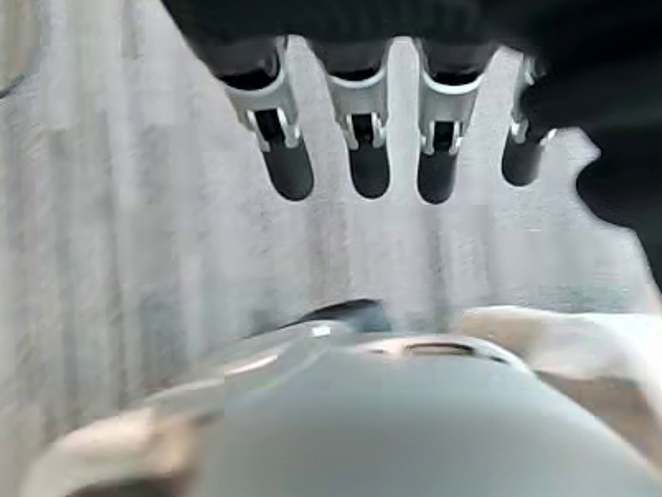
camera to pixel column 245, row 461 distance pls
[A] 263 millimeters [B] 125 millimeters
B
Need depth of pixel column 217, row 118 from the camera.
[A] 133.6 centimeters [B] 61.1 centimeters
B
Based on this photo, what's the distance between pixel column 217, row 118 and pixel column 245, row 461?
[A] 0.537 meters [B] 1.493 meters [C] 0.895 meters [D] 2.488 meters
A
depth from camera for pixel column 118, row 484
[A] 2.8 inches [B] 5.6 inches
B
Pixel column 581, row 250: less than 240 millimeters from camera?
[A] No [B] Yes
A
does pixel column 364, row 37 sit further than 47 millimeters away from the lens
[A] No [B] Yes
B
